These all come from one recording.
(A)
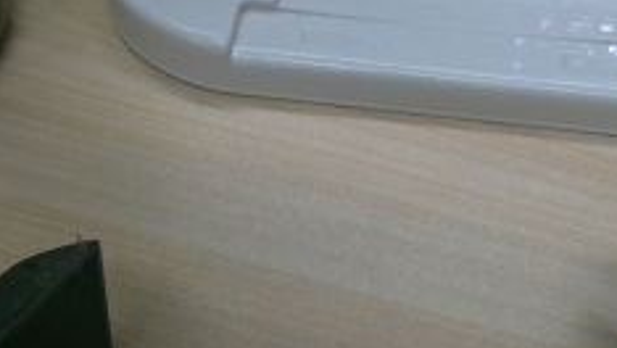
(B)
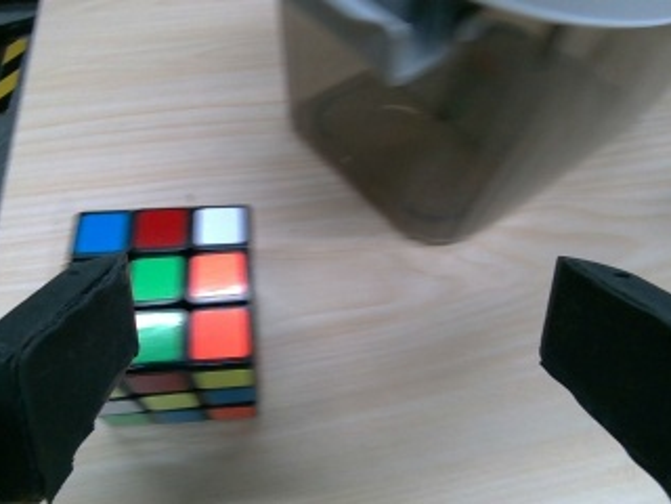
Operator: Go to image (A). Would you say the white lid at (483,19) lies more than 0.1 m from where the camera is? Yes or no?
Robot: Yes
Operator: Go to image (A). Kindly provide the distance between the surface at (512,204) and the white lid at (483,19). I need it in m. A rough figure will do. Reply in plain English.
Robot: Approximately 0.04 m.
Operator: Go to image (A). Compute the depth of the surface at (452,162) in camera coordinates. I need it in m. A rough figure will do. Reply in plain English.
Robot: The depth is 0.12 m.
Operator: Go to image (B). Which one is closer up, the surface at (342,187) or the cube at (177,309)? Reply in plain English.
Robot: the cube at (177,309)
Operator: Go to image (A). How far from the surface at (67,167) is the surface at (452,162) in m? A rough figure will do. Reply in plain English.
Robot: It's about 0.08 m.
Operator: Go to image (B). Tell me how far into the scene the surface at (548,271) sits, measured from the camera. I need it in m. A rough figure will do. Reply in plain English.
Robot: Its depth is about 0.22 m.
